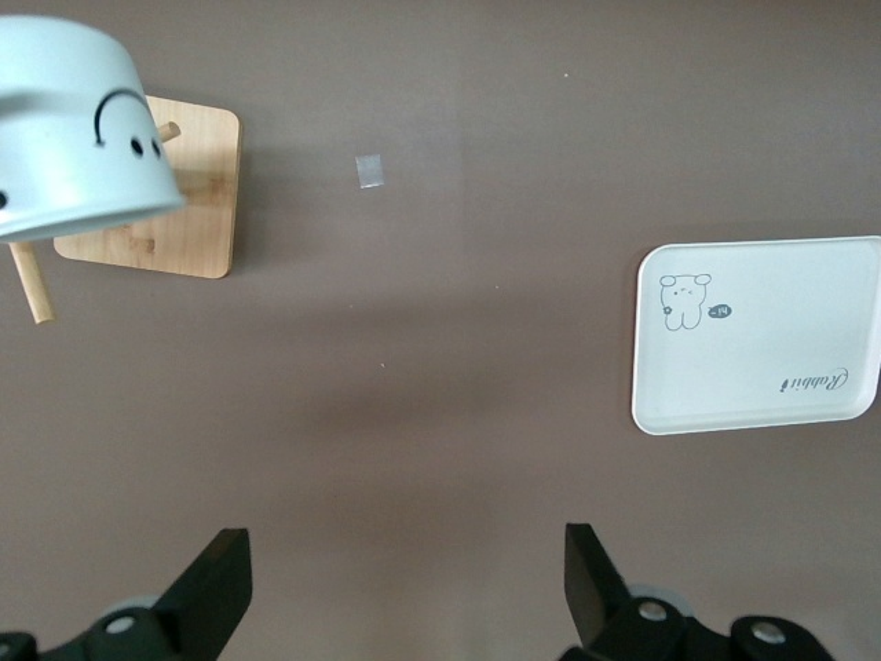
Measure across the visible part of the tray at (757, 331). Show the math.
True span ≈ 22.1 cm
Edges: (753, 242), (760, 426)
Span in the image = √((760 − 753)² + (426 − 242)²) = 184 px
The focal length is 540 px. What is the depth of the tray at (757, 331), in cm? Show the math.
Depth = focal length × true span ÷ span in the image = 540 × 22.1 ÷ 184 = 64.9 cm
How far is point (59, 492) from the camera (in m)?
0.568
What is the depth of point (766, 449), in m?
0.646
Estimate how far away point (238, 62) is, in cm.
49.5
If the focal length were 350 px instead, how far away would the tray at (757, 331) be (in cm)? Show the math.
Depth = focal length × true span ÷ span in the image = 350 × 22.1 ÷ 184 = 42.0 cm
